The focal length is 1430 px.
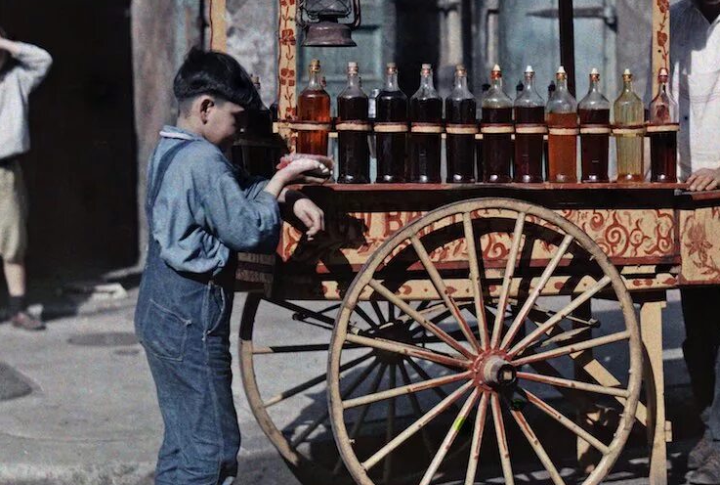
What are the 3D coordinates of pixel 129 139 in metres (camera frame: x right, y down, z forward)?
(-1.65, -0.74, 10.28)

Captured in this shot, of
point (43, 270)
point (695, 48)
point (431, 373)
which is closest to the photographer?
point (695, 48)

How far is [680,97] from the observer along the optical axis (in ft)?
17.4

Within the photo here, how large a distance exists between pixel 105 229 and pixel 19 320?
255 cm

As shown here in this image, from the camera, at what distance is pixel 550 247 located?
15.1ft

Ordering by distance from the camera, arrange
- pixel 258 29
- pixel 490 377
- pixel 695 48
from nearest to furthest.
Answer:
pixel 490 377 → pixel 695 48 → pixel 258 29

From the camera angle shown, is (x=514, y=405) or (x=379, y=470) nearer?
(x=514, y=405)

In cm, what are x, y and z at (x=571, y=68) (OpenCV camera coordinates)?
(84, -69, 561)

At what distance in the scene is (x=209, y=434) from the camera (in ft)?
13.6

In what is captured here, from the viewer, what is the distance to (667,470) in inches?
207

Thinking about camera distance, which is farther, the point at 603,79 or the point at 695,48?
the point at 603,79

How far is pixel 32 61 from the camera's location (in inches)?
316

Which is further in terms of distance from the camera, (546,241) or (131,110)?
(131,110)

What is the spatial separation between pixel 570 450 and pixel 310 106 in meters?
2.03

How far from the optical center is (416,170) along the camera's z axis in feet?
15.2

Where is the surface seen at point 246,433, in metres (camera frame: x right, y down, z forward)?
(-0.43, 0.72, 5.43)

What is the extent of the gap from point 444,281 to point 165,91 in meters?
4.57

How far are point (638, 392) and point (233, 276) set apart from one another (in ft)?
4.45

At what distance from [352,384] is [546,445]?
88cm

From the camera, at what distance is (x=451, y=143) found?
4.66m

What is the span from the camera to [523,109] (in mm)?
4645

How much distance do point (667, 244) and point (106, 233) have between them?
254 inches

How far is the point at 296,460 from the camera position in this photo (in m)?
5.12
